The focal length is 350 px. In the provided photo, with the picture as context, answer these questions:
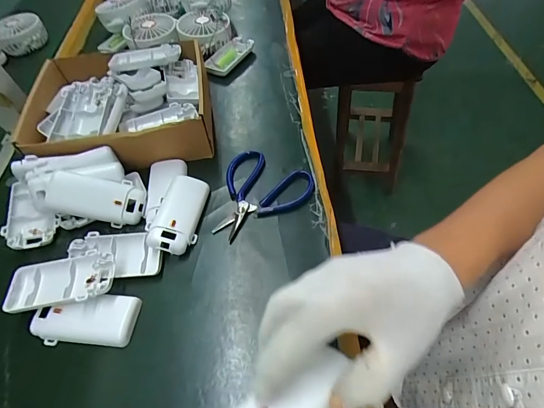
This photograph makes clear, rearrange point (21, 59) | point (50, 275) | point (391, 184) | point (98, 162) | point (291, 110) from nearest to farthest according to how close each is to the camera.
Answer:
point (50, 275)
point (98, 162)
point (291, 110)
point (21, 59)
point (391, 184)

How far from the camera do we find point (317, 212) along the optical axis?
394 millimetres

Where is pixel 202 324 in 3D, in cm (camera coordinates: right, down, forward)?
(-6.4, 11.2, 33.7)

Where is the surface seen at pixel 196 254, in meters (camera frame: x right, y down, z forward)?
(-0.079, 0.053, 0.379)

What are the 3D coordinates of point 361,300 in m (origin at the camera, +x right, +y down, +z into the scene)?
(0.056, 0.060, 0.221)

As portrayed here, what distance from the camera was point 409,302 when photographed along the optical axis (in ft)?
0.751

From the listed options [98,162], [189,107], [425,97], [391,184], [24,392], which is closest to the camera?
[24,392]

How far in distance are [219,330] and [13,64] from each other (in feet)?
2.155

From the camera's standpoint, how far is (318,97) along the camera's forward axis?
1.402 metres

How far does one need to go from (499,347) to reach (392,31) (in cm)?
68.4

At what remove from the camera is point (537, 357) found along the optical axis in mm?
198

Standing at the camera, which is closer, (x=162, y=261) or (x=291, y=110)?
(x=162, y=261)

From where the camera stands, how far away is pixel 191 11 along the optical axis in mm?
582

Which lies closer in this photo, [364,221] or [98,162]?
[98,162]

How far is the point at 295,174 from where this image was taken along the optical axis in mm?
424

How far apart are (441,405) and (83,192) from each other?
1.303 feet

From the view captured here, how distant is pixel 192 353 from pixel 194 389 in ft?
0.095

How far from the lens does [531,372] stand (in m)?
0.200

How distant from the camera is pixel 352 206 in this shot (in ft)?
4.154

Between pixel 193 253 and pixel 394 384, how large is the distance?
233 mm

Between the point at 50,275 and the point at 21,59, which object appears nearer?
the point at 50,275

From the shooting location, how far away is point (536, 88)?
4.795 ft

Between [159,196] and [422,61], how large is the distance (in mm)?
689
